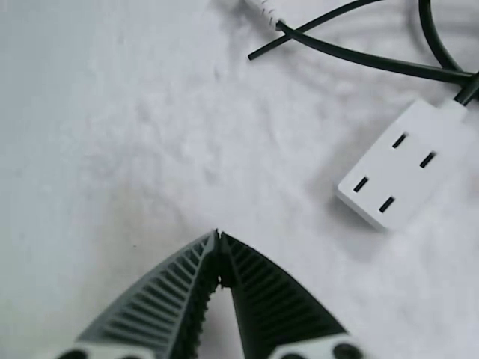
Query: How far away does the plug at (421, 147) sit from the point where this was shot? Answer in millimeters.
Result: Roughly 128 millimeters
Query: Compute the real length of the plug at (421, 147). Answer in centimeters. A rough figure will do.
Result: Roughly 6 centimeters
